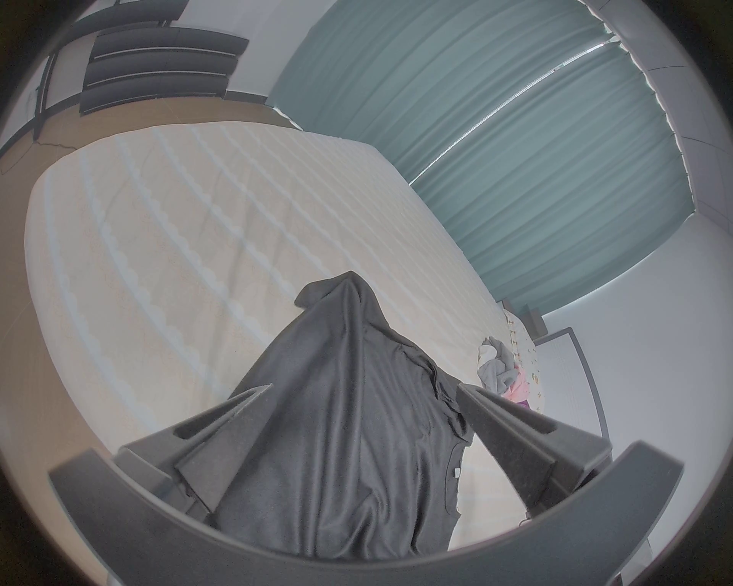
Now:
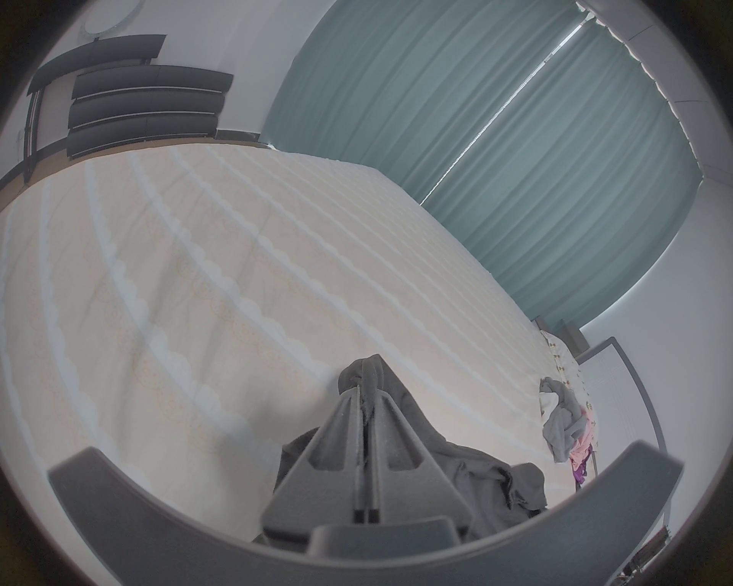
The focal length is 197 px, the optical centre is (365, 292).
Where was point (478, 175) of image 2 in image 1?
[467, 164]
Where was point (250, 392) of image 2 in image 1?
[294, 273]
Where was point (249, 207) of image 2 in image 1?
[284, 179]
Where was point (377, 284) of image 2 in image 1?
[361, 237]
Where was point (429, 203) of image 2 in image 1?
[418, 184]
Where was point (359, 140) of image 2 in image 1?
[363, 116]
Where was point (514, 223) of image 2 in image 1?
[493, 212]
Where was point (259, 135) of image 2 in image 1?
[266, 98]
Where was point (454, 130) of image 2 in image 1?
[451, 120]
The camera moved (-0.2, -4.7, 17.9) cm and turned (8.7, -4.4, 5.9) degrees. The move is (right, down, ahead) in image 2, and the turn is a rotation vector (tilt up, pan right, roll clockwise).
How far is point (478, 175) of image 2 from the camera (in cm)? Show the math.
In image 1: (467, 164)
Lens distortion: too large to triangulate
Depth ~ 104.2 cm
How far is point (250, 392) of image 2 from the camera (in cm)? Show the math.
In image 1: (294, 273)
Lens distortion: too large to triangulate
Depth ~ 12.1 cm
